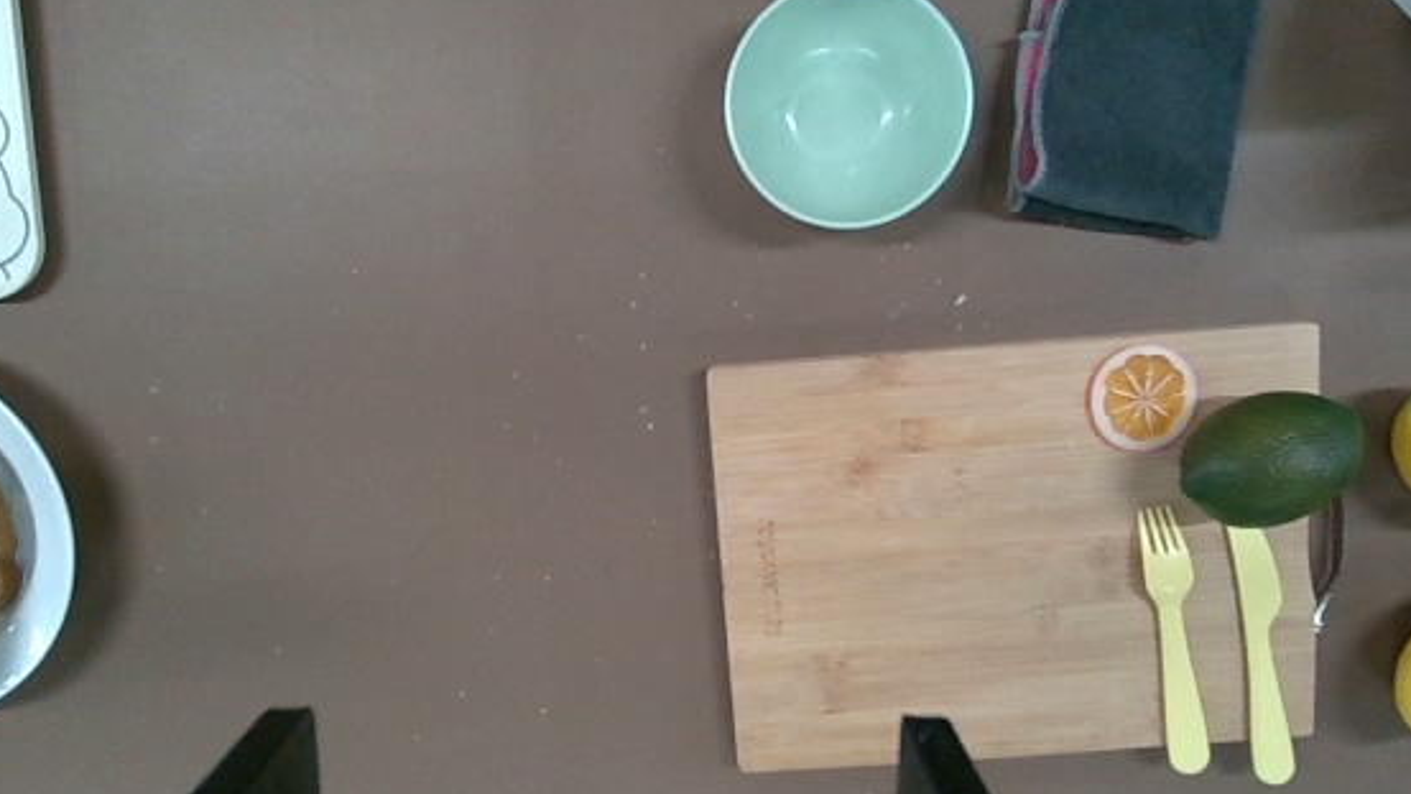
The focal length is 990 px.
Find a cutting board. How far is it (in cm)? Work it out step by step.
Location: (927, 509)
Endpoints: (1011, 345), (1040, 755)
Size in pixels = √((1040 − 1011)² + (755 − 345)²) = 411 px
Physical size ≈ 23.8 cm
Depth = focal length × physical size ÷ size in pixels = 990 × 23.8 ÷ 411 = 57.3 cm
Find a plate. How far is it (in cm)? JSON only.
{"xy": [8, 642], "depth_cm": 57.4}
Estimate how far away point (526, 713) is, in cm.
58.9
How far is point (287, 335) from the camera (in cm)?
56.1
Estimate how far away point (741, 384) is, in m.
0.540
